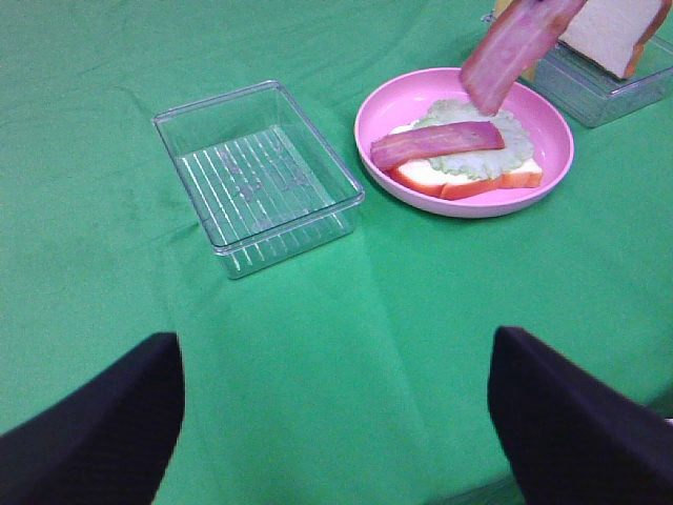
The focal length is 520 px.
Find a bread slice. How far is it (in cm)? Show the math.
Location: (416, 174)
Opposite edges: (395, 180), (541, 178)
Size in pixels = √((541 - 395)² + (180 - 178)²) = 146 px
Real size ≈ 13.5 cm
Depth = focal length · real size / size in pixels = 520 · 13.5 / 146 = 48.1 cm
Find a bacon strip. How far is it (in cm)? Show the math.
Location: (393, 149)
Opposite edges: (370, 155), (498, 130)
Size in pixels = √((498 - 370)² + (155 - 130)²) = 130 px
Real size ≈ 12.7 cm
Depth = focal length · real size / size in pixels = 520 · 12.7 / 130 = 50.8 cm
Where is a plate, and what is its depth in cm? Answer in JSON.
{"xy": [401, 100], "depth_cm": 57.2}
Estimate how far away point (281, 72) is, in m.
0.638
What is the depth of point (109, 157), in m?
0.538
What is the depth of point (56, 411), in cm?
8.4
